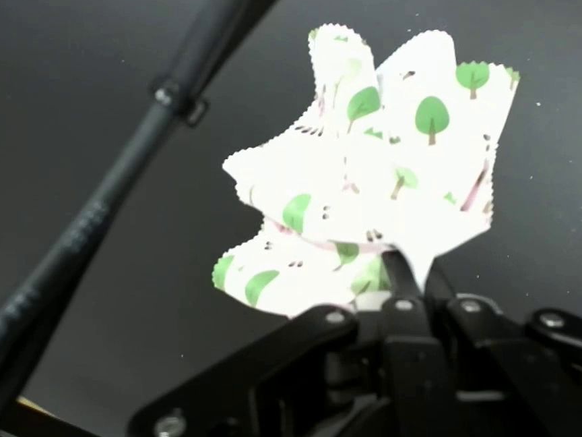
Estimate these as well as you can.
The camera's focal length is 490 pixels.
Query: I want to know how far the spot at [369, 245] is from the camera.
Result: 16.8 cm
Query: How far away does the spot at [125, 30] sit from the point where this was shot?
Result: 43.6 cm
Query: the depth at the spot at [409, 166]?
Result: 17.2 cm
Query: For this image, is the camera closer to the spot at [384, 110] or not, when compared with the spot at [272, 361]?
Result: Nope
